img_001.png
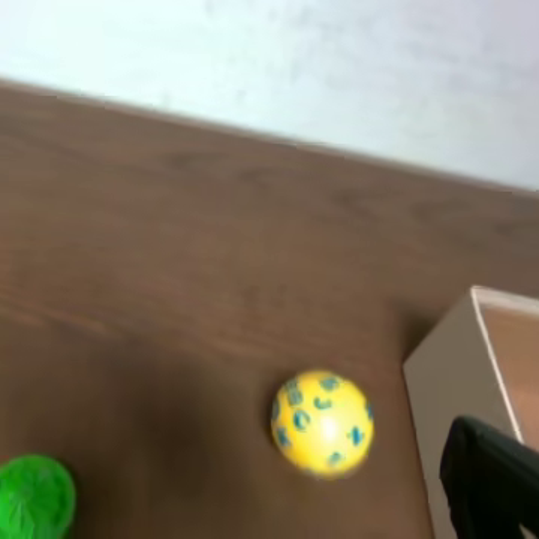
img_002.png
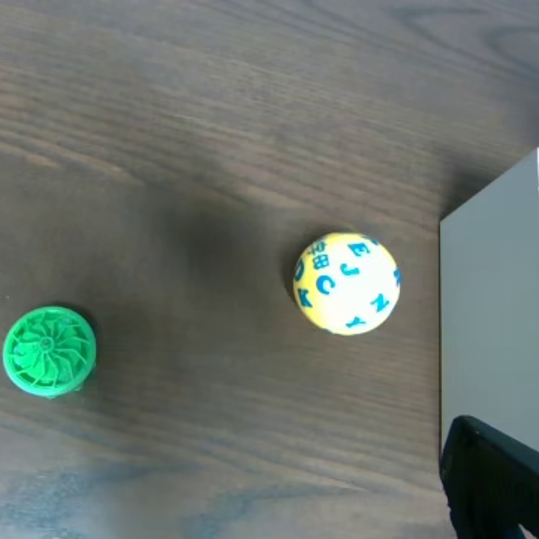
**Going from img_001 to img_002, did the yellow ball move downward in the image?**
no

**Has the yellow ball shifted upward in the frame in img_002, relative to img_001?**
yes

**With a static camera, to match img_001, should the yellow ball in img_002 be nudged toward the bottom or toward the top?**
toward the bottom

